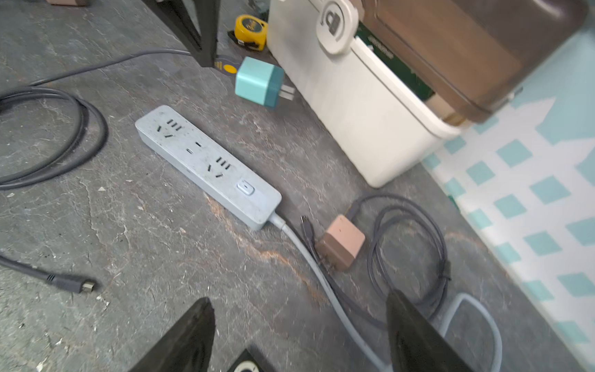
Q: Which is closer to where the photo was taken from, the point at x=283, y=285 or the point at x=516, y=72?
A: The point at x=516, y=72.
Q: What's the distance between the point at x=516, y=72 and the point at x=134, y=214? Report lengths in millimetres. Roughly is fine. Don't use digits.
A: Three hundred fifty-one millimetres.
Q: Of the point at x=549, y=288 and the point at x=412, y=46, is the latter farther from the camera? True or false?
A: False.
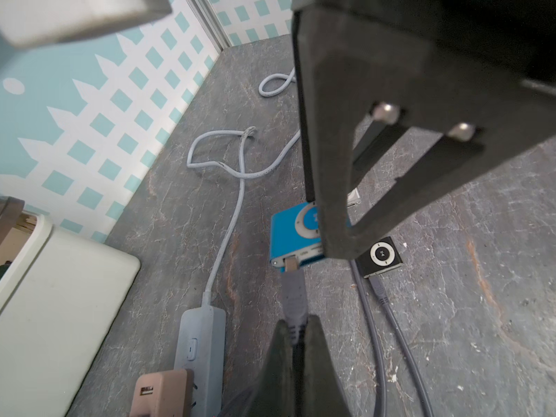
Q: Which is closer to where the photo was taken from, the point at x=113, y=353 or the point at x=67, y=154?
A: The point at x=113, y=353.
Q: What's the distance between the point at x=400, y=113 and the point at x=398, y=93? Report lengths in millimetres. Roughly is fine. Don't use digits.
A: Six millimetres.
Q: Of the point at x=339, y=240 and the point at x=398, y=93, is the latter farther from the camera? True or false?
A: False.
